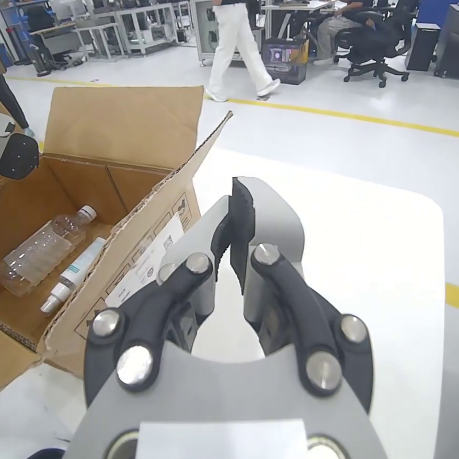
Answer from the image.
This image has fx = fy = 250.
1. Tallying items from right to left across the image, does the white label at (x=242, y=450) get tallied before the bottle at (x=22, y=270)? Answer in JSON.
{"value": "yes"}
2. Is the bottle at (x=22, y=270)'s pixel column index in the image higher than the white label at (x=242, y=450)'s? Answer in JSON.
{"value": "no"}
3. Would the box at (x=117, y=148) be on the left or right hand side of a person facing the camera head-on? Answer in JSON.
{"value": "right"}
